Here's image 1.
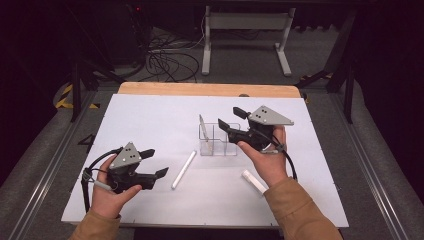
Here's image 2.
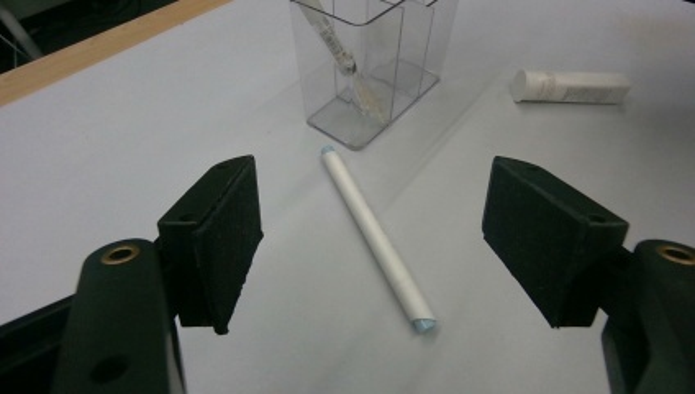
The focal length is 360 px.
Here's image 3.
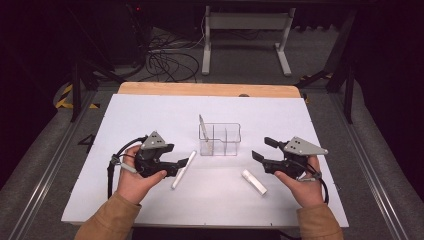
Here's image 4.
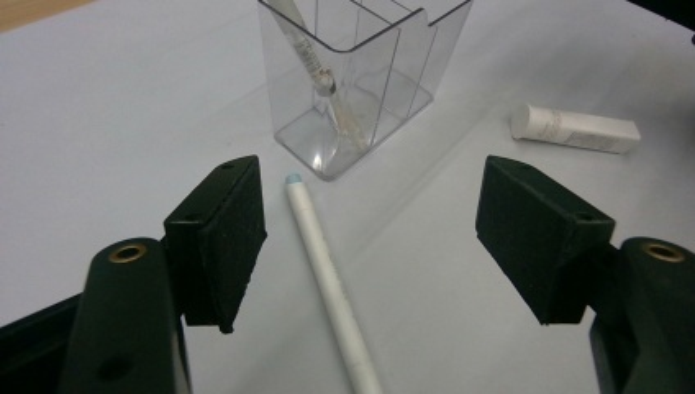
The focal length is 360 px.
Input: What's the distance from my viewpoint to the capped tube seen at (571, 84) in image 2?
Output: About 29.3 centimetres
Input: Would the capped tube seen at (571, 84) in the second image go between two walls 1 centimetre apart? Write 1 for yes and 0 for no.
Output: 0
